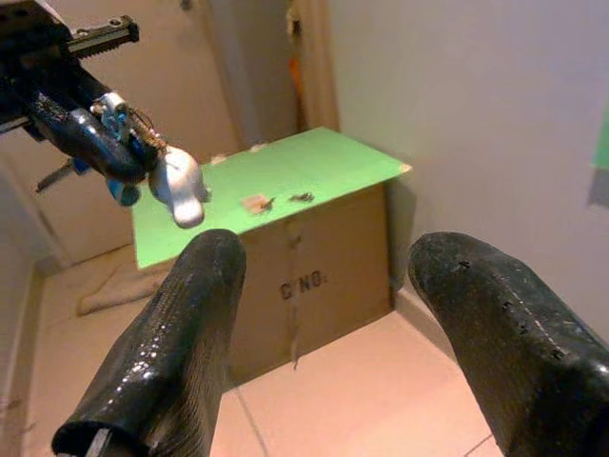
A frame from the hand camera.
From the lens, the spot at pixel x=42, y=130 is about 18.4cm away.
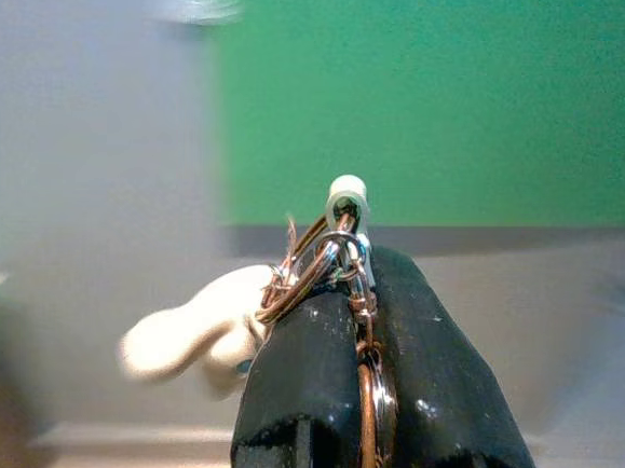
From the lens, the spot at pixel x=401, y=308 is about 6.9cm away.
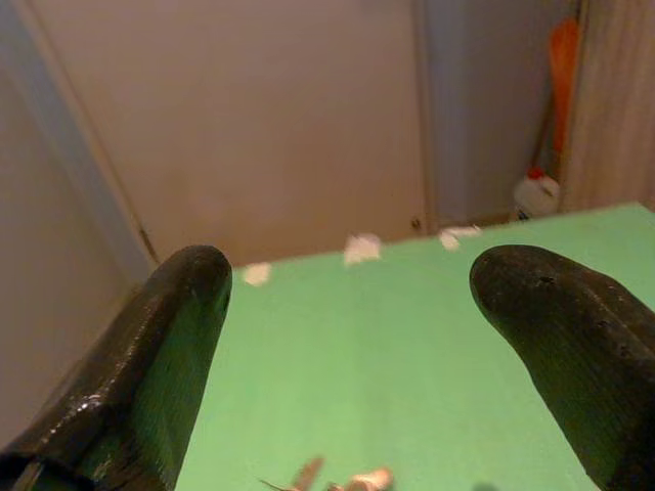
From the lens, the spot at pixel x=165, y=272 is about 8.3cm away.
